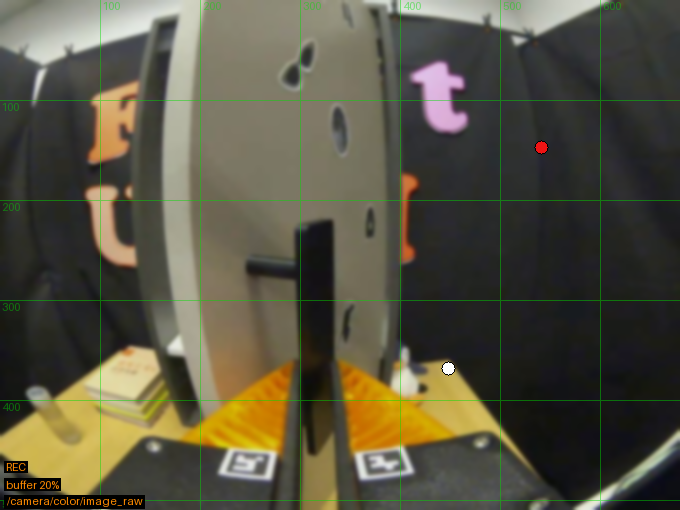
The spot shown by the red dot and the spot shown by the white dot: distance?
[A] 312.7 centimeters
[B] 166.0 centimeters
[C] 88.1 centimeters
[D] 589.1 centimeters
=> C
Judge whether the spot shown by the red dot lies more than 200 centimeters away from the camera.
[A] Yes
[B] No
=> B
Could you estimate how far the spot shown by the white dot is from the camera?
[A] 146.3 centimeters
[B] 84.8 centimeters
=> B
